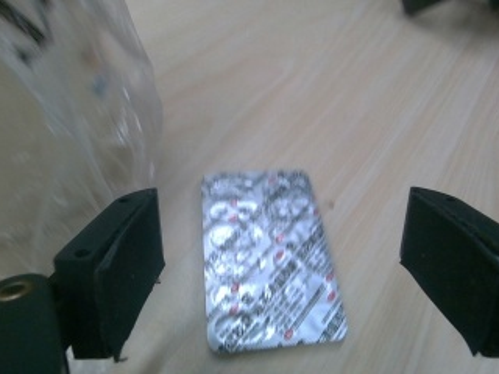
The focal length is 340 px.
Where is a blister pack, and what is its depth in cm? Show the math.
Pixel: (272, 261)
Opposite edges: (265, 172), (278, 348)
Apparent size = sqrt((278 - 265)^2 + (348 - 172)^2) = 176 px
Actual size ≈ 8.7 cm
Distance = focal length * actual size / apparent size = 340 * 8.7 / 176 = 16.8 cm
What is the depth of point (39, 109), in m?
0.09
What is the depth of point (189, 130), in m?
0.20
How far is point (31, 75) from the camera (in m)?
0.09
